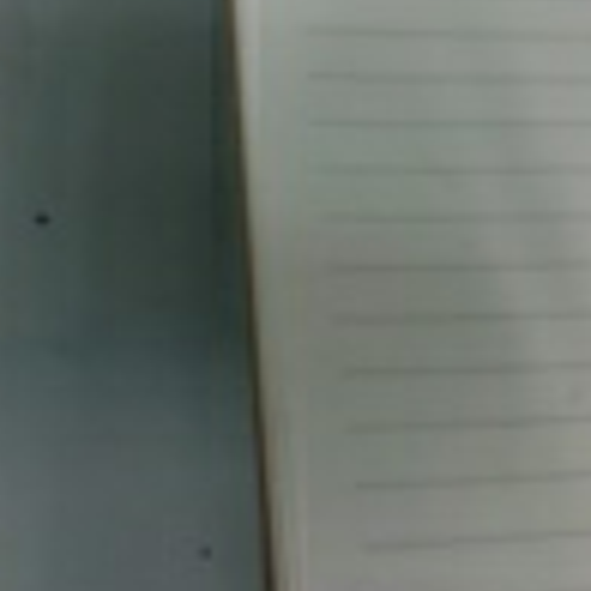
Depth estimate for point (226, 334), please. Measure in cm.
28.2
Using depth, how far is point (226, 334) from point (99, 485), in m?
0.065
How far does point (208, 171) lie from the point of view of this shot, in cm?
26.5
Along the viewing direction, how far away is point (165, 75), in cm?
25.7
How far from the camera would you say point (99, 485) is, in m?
0.293
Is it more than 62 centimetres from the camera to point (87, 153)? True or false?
False
